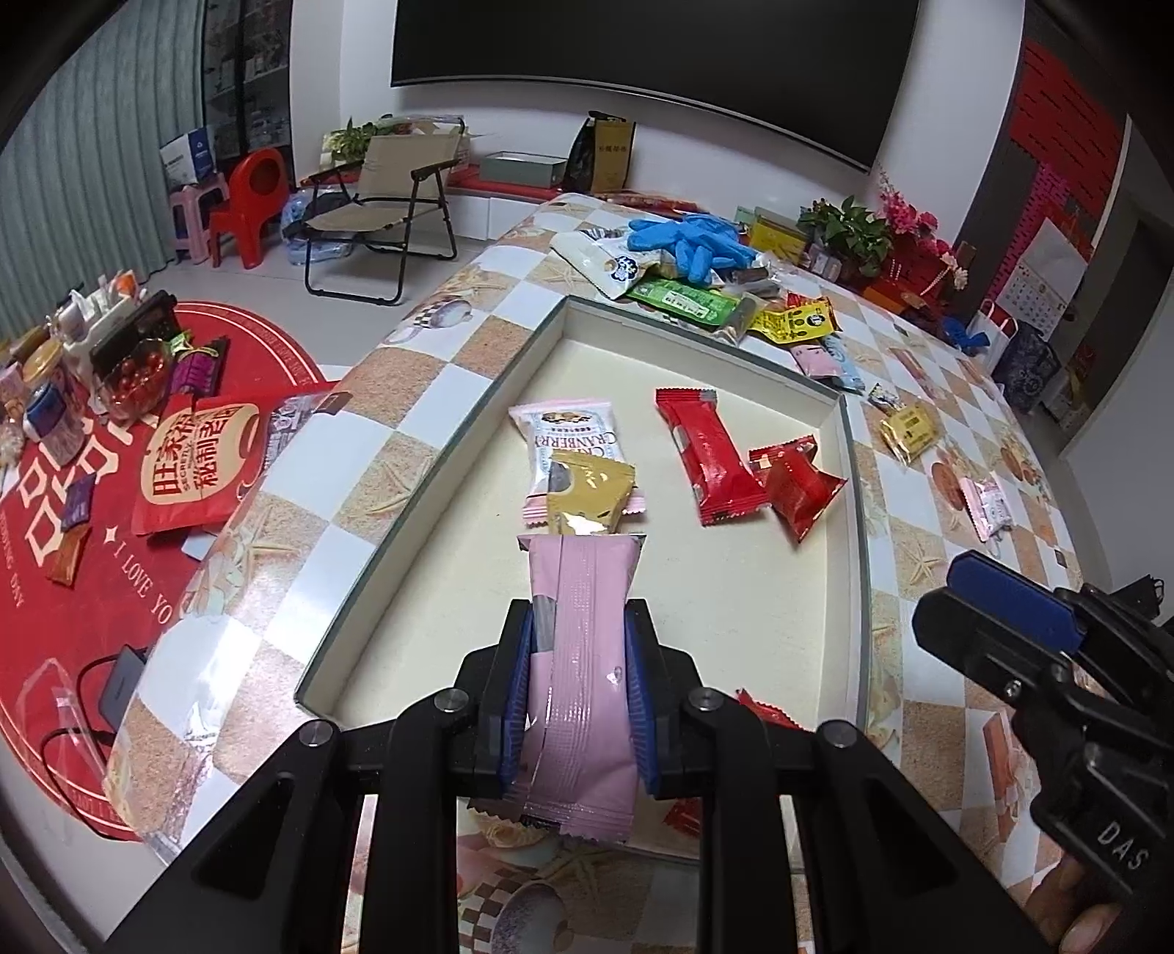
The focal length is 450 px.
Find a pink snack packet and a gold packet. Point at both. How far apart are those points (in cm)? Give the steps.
Pink snack packet: at (584, 676), depth ≈ 10.0 cm
Gold packet: at (591, 496), depth ≈ 20.0 cm
Gap across the image ≈ 4.3 cm
Depth gap = 20.0 - 10.0 = 10.0 cm
Straight-line distance = sqrt(gap across the image^2 + depth gap^2) = sqrt(4.3^2 + 10.0^2) = 10.9 cm
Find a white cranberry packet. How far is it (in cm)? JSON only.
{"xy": [569, 434], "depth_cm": 22.3}
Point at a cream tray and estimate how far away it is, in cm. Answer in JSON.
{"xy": [771, 588], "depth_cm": 20.9}
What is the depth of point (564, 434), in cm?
22.3
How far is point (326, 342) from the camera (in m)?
1.14
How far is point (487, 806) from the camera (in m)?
0.09
